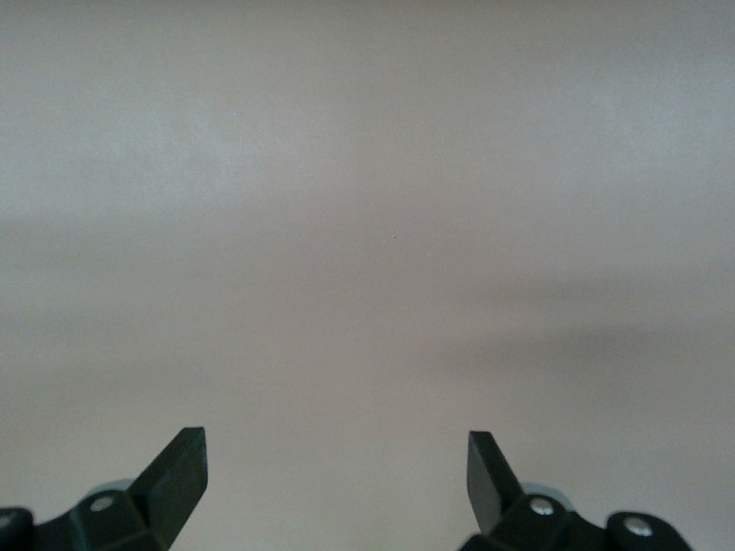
[request] Say the depth of the point at (454, 493). Answer in millimetres. Return JSON.
[reply] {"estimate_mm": 611}
[request] how much deeper in the frame is the point at (285, 507) than the point at (439, 40)
Answer in millimetres. Return JSON.
[reply] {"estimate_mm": 114}
[request] Which is nearer to us in this shot, the point at (21, 465) or the point at (405, 60)? Return JSON.
[reply] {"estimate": "point at (405, 60)"}
[request] Is the point at (163, 165) less than 220 millimeters from the camera? Return JSON.
[reply] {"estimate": false}
